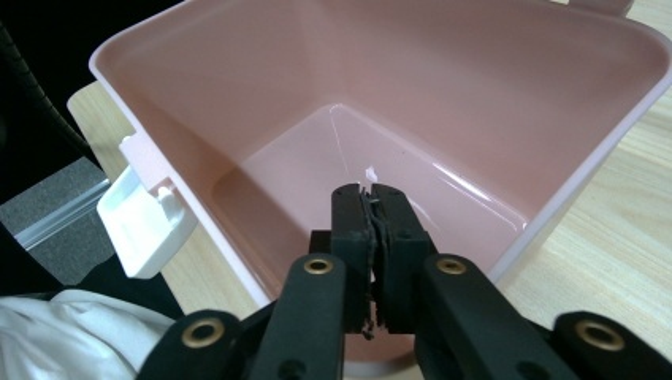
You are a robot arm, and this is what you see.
Am I right that the spot at 151,146 is closer to the camera than the spot at 574,86, or not? Reply YES or NO.
Answer: YES
Find which of the spot at 637,190 and the spot at 628,60 lies farther from the camera.
Answer: The farther one is the spot at 637,190.
At what distance from the camera does the spot at 389,325 appear? No need to be exact.
Answer: Looks like 8 centimetres.
Can you tell how far the spot at 236,171 is from the camera? No need to be exact.
Answer: I'd say 28 centimetres.
Give me the depth of the spot at 343,114. No need to be exact.
Answer: Approximately 31 centimetres.
How far is it from the spot at 574,86 over to the spot at 637,190? No need to be exact.
Answer: approx 13 centimetres
